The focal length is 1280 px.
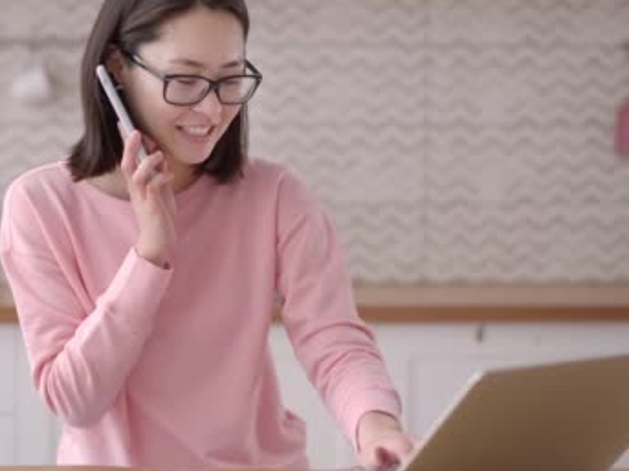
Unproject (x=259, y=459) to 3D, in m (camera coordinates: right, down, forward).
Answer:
(-0.08, 0.31, 1.76)

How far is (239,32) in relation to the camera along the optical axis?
1.68 metres

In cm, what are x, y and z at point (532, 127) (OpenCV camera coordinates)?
(61, -30, 361)

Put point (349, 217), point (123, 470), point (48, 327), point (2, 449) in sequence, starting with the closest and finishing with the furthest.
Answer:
point (123, 470), point (48, 327), point (2, 449), point (349, 217)

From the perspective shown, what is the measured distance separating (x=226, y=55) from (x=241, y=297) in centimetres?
35

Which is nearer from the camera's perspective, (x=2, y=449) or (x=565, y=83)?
(x=2, y=449)

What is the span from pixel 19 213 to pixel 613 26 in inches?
91.4

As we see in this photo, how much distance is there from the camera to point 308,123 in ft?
11.6

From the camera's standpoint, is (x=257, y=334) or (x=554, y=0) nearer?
(x=257, y=334)

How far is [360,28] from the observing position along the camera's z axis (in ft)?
11.6

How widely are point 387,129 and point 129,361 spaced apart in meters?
2.07

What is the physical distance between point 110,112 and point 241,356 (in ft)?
1.26

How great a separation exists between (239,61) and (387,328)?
144 cm

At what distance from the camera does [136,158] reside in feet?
5.29

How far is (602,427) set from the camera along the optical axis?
1232 millimetres

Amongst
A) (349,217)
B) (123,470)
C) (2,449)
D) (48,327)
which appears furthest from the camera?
(349,217)

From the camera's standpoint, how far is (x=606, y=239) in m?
3.64

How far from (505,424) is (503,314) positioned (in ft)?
6.31

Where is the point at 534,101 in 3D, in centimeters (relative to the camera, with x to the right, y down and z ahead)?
(61, -37, 360)

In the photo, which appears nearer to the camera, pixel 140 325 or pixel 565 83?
pixel 140 325

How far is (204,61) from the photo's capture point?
1627 mm

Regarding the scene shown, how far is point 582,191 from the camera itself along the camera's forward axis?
11.9 ft

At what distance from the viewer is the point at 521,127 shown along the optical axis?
3.60 meters
